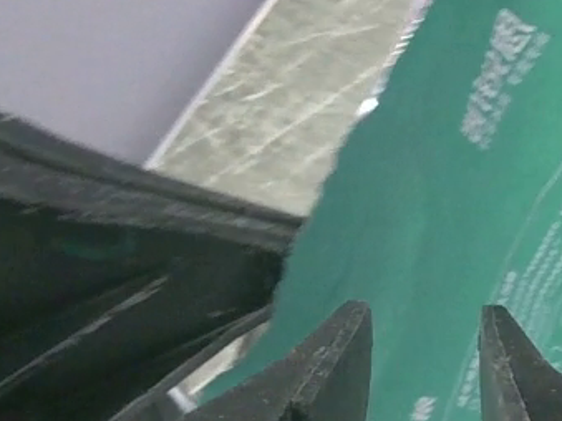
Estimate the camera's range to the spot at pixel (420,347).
around 7.8 inches
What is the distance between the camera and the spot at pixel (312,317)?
around 7.0 inches
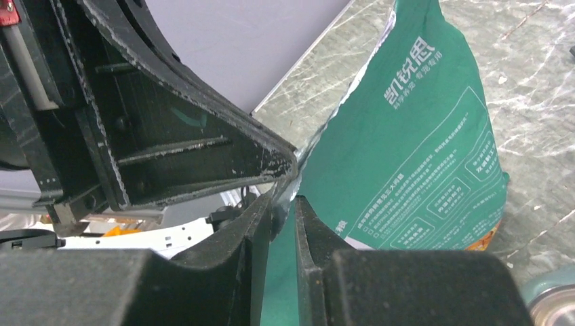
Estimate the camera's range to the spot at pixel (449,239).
around 9.1 inches
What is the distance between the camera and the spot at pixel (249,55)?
around 24.4 inches
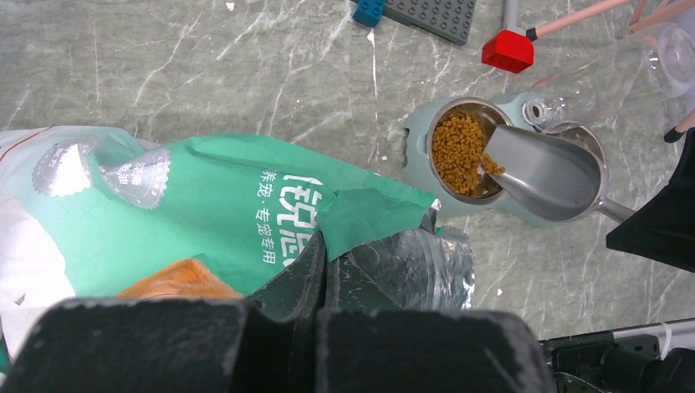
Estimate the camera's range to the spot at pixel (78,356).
around 1.2 inches
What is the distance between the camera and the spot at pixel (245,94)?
around 16.2 inches
